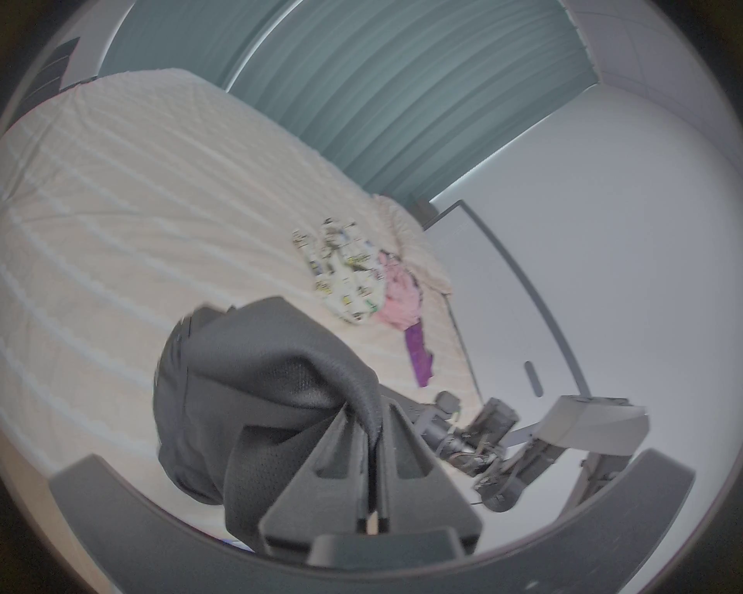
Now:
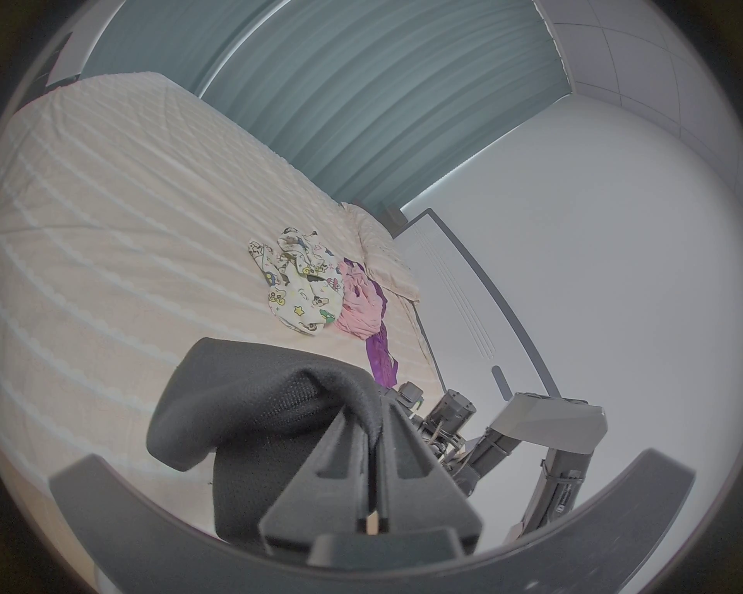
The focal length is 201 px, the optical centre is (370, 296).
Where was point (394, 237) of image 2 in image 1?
[424, 229]
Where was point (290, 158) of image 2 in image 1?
[321, 151]
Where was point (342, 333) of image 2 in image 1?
[383, 324]
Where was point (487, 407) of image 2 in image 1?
[517, 402]
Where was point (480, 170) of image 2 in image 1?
[511, 162]
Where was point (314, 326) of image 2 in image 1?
[359, 315]
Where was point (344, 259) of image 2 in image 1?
[380, 250]
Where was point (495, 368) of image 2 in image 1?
[527, 363]
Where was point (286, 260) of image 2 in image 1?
[330, 250]
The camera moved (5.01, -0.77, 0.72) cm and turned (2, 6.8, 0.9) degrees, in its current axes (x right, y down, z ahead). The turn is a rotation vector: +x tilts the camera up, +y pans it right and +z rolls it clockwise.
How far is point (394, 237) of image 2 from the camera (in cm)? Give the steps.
Same point in image 1: (424, 229)
Lens distortion: small
Corrected for the turn = (424, 229) rotated by (-2, -6.8, -0.9) degrees = (398, 238)
Shift in x = 398 − 394 = 4 px, too small to triangulate
Depth ≈ 151.8 cm
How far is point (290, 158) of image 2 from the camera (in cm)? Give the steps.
Same point in image 1: (321, 151)
Lens distortion: too large to triangulate
Depth ≈ 123.5 cm
